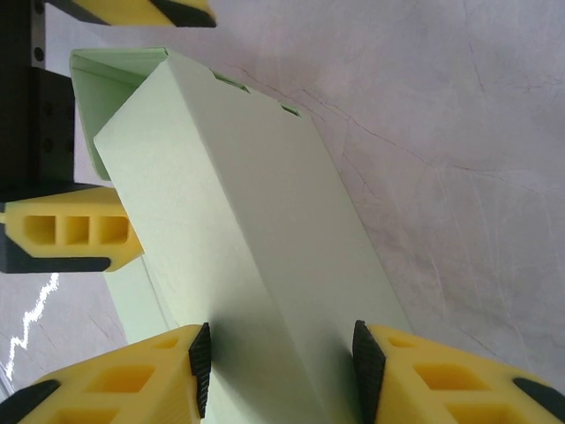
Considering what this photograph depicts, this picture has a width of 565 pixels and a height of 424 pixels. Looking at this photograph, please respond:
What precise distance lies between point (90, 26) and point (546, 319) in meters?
0.324

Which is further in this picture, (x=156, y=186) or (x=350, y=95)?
(x=350, y=95)

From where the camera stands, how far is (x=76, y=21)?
25.9 centimetres

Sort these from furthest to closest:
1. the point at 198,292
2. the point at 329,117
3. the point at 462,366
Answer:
1. the point at 329,117
2. the point at 198,292
3. the point at 462,366

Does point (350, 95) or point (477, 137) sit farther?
point (350, 95)

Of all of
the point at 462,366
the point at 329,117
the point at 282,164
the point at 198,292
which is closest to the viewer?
the point at 462,366

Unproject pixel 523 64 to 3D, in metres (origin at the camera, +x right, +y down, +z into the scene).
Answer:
(0.096, -0.058, 0.135)

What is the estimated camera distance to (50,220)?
12.5 cm

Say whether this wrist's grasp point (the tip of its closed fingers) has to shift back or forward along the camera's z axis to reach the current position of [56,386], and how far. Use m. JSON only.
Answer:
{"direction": "back", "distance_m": 0.031}

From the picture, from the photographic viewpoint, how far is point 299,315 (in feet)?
0.273

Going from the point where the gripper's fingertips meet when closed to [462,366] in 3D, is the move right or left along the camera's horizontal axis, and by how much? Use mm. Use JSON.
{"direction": "right", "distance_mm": 34}

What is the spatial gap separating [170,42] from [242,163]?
0.545 ft

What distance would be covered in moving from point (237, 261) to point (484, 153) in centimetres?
11.9

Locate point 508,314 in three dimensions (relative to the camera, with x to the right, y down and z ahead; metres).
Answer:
(0.096, 0.042, 0.143)

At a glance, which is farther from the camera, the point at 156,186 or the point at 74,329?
the point at 74,329

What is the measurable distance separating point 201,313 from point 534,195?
13.4 centimetres

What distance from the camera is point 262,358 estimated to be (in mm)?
82

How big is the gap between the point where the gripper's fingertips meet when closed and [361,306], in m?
0.036

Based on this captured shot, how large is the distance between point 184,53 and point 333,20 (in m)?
0.096

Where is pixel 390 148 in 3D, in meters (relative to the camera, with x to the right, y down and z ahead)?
(0.052, -0.030, 0.161)

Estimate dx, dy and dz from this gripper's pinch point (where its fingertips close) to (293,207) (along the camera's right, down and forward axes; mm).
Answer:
(3, -37, 15)

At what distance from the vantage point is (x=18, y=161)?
14.4cm

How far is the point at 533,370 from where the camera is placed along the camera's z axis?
140 mm

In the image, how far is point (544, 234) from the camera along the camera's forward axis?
13.6 cm

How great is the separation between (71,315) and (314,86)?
268 millimetres

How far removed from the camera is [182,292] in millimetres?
94

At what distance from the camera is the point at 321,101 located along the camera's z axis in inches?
6.86
